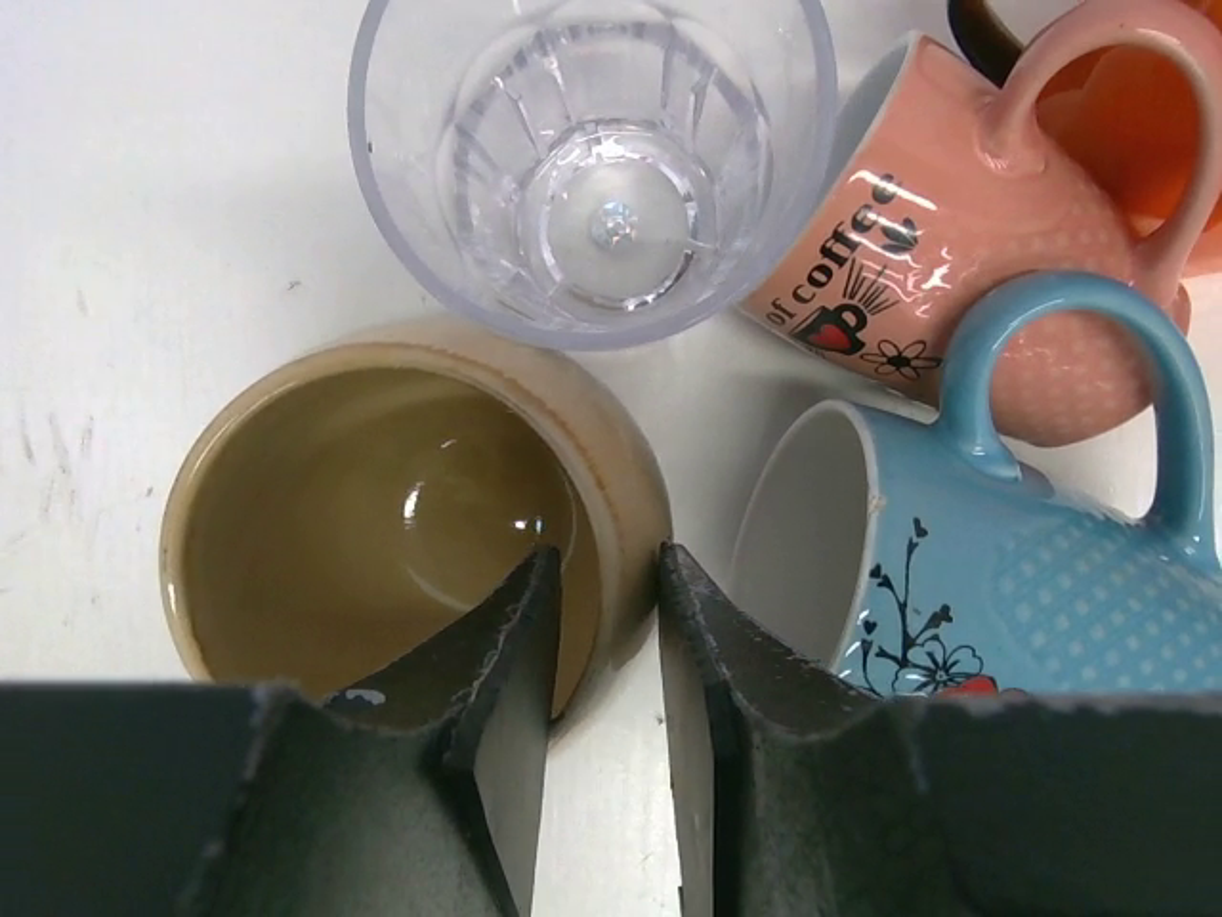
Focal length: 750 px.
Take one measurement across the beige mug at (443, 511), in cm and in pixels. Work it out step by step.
Physical span ~ 9.4 cm
Opposite edges: (173, 490), (670, 529)
Span in pixels = sqrt((670 - 173)**2 + (529 - 490)**2) = 499 px
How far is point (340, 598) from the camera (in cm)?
17.8
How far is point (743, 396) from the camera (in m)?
0.214
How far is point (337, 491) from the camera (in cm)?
17.7
